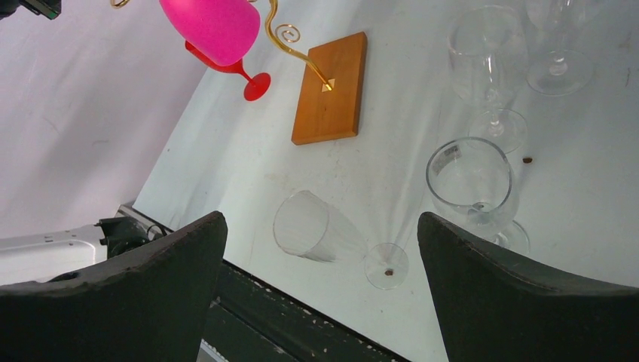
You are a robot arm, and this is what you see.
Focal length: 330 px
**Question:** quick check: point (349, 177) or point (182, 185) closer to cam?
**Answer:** point (349, 177)

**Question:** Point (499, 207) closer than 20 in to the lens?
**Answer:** yes

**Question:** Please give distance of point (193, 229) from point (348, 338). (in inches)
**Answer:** 13.8

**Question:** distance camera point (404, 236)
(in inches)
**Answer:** 16.7

